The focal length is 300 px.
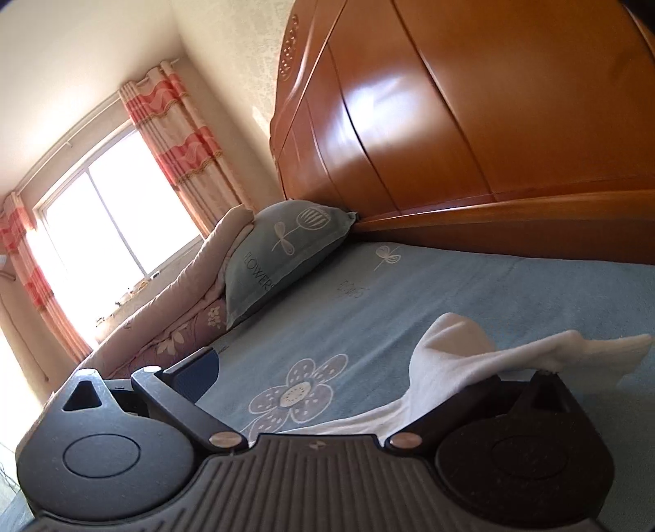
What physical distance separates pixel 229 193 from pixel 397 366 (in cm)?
233.8

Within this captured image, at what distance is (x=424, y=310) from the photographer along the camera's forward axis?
0.346m

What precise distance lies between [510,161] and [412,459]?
1.059 feet

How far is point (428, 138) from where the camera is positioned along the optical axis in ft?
1.193

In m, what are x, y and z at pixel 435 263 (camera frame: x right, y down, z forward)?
(0.178, -0.027, 0.438)

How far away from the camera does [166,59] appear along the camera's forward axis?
2.014 m

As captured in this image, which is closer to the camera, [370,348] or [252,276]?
[370,348]

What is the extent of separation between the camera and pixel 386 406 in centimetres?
24.0

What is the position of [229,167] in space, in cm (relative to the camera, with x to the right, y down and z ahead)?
(-72.0, -92.6, 230.7)

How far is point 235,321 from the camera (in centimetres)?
78.6

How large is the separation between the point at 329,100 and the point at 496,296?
554 mm

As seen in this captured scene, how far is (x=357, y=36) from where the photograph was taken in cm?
38.3

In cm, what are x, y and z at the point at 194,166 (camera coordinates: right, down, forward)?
(-102.2, -94.5, 225.3)

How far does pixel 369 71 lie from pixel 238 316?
2.085ft

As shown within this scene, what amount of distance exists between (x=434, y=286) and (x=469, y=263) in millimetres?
57

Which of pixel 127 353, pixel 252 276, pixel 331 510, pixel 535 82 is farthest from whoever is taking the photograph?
pixel 127 353

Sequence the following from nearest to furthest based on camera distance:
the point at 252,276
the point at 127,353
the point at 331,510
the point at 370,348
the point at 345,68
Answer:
the point at 331,510 < the point at 370,348 < the point at 345,68 < the point at 252,276 < the point at 127,353

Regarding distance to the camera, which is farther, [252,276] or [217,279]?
[217,279]

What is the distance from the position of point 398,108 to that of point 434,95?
3.43 inches

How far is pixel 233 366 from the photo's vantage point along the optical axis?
0.587 m

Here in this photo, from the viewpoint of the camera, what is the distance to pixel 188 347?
88.6 cm

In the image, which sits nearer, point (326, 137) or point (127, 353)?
point (326, 137)

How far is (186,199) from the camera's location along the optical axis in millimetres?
2227
